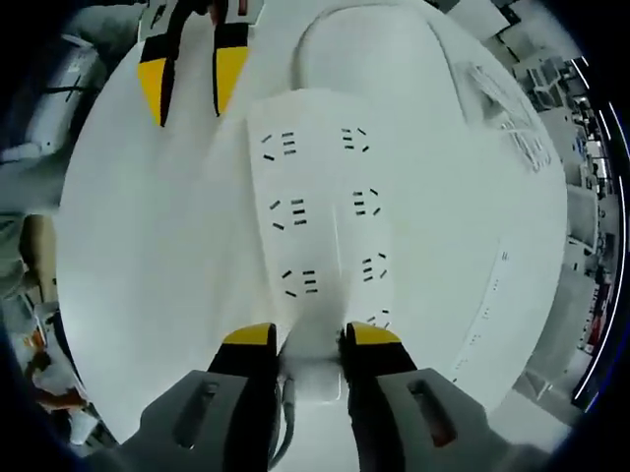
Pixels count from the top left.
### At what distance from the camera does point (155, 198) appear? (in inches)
approximately 5.3 in

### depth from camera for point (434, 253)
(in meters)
approximately 0.178 m

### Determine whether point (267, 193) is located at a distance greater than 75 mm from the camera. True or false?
true

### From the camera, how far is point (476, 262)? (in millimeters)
approximately 192 mm

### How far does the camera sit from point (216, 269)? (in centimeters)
approximately 14.9 cm

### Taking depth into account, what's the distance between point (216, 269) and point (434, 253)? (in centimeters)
approximately 19.7 cm

